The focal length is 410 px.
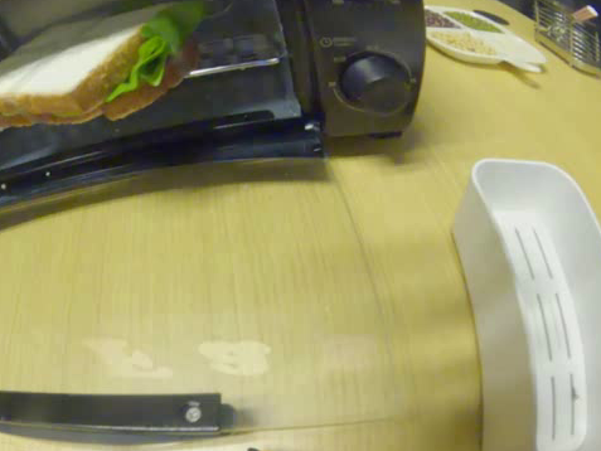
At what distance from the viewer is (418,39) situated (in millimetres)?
184

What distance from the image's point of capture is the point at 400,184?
0.818 ft

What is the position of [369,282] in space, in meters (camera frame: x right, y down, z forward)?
(0.037, 0.032, 0.213)

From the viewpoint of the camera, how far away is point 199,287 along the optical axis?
0.688ft

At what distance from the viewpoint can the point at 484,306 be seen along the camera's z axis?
0.582ft

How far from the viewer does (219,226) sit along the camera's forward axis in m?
0.23

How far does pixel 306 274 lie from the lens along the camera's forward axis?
0.704 ft

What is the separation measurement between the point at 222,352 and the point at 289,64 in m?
0.17

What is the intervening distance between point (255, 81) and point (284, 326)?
0.15 meters

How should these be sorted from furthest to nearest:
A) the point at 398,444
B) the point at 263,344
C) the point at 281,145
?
the point at 281,145
the point at 263,344
the point at 398,444

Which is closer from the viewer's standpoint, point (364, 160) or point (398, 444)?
point (398, 444)

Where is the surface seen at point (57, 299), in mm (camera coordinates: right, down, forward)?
(-139, 47, 205)

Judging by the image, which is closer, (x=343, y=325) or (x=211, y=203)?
(x=343, y=325)

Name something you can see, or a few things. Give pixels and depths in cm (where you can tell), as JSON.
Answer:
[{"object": "white tray", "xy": [555, 315]}, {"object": "door handle", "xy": [78, 410], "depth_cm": 14.0}, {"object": "toaster oven", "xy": [132, 44], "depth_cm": 17.1}, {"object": "sandwich", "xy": [82, 76], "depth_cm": 15.3}]

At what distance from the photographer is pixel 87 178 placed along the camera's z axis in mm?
228

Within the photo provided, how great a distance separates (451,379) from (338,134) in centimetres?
15.8

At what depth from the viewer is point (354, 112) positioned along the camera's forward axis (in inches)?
8.70

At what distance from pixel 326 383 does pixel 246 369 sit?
0.130 feet
